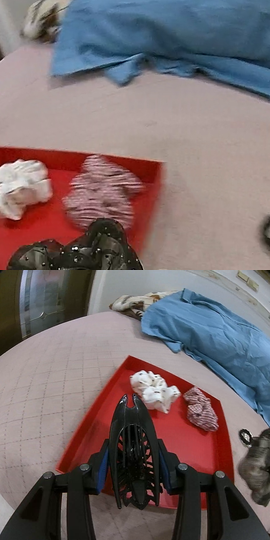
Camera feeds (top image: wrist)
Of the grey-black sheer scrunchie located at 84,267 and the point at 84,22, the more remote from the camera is the point at 84,22.
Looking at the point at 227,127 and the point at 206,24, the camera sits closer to the point at 227,127.
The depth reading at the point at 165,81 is 0.521 m.
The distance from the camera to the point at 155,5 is 0.517 m.
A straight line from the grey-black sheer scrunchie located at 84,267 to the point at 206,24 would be 0.486 m long.
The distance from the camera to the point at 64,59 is 0.580 m.
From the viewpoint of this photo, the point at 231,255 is 0.240 m away.
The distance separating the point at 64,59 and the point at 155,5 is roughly 0.224 m.
